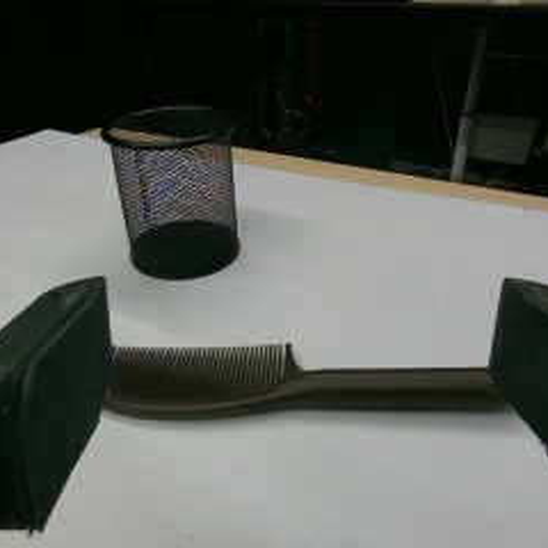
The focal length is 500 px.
Prompt: If someone denied that the cup is farther from the camera than the handle, would they be right or wrong?
[A] right [B] wrong
Response: B

Prompt: From this camera angle, which side of the cup should you search to find the handle: left or right?
[A] right [B] left
Response: A

Prompt: If you cut the photo vertically between the handle and the comb, would the comb be on the right-hand piece?
[A] no [B] yes
Response: A

Prompt: If the photo were rotated a quarter turn clockwise, would the cup end up nearer the top or bottom?
[A] top [B] bottom
Response: A

Prompt: If a background remover erased everything farther away than the nearer of the cup and the handle, would the cup be erased?
[A] yes [B] no
Response: A

